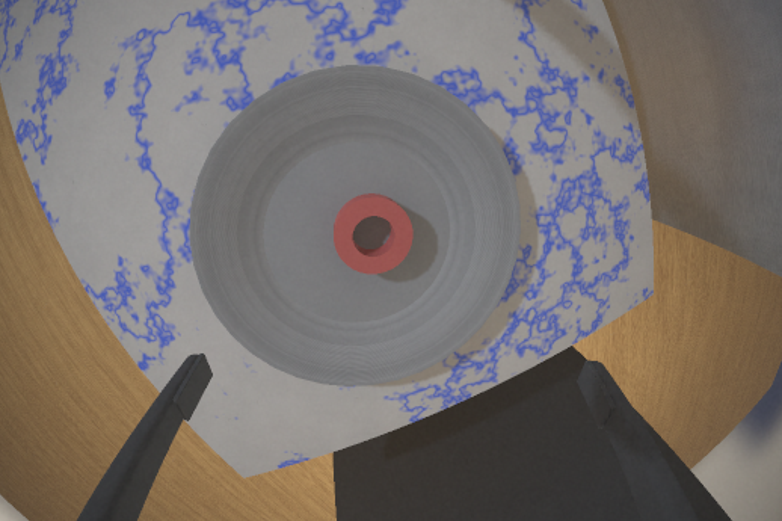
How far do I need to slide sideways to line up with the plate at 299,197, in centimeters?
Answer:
It's 7.6 centimeters to the left.
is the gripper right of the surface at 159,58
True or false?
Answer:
True
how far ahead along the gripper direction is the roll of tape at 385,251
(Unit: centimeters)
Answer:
That'd be 18.1 centimeters.
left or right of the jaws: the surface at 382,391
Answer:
My answer: left.
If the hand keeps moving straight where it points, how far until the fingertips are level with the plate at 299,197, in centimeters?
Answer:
About 19.1 centimeters.
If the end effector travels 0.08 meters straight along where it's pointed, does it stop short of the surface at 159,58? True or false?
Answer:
True
